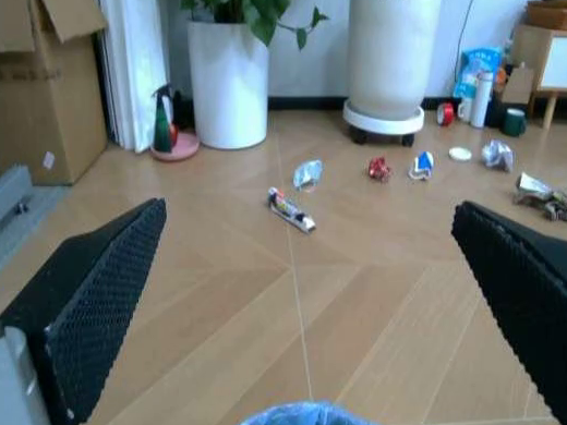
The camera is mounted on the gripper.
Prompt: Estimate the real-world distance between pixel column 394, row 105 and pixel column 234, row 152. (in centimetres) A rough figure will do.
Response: 74 centimetres or so.

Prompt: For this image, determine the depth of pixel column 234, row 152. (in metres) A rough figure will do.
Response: Approximately 1.60 metres.

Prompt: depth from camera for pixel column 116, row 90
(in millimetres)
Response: Its depth is about 1481 millimetres.

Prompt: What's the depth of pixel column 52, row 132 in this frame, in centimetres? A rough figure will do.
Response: Approximately 123 centimetres.

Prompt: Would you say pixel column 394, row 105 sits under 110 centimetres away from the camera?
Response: No.

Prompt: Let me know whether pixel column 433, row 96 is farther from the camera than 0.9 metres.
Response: Yes.

